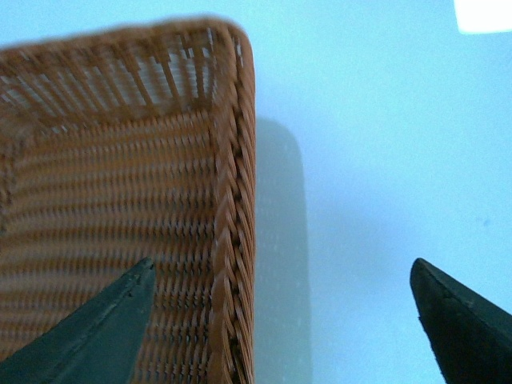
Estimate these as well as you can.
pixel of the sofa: Not in the image.
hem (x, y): Can't see any hem.
